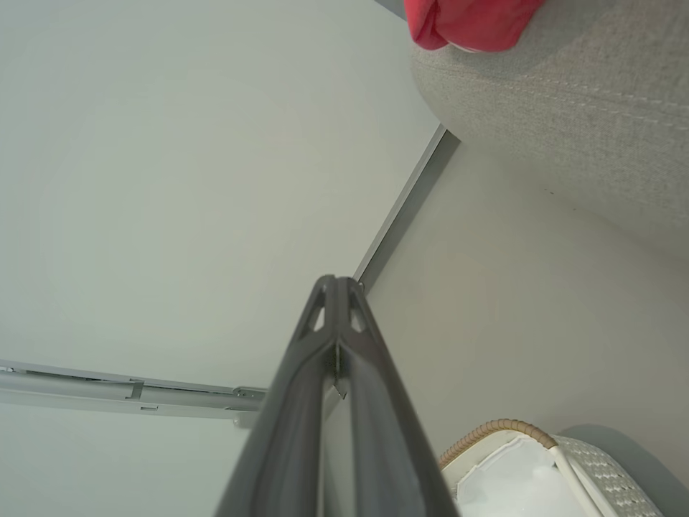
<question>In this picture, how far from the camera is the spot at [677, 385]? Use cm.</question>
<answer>It's 37.2 cm away.</answer>
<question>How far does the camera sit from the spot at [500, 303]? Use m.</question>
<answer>0.586 m from the camera.</answer>
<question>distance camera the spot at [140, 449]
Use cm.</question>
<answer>Roughly 69.3 cm.</answer>
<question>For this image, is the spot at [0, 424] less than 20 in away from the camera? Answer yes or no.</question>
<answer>No</answer>
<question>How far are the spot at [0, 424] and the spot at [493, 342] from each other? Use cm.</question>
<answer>The distance is about 90.8 cm.</answer>
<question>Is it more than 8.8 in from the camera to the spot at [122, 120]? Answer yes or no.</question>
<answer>Yes</answer>
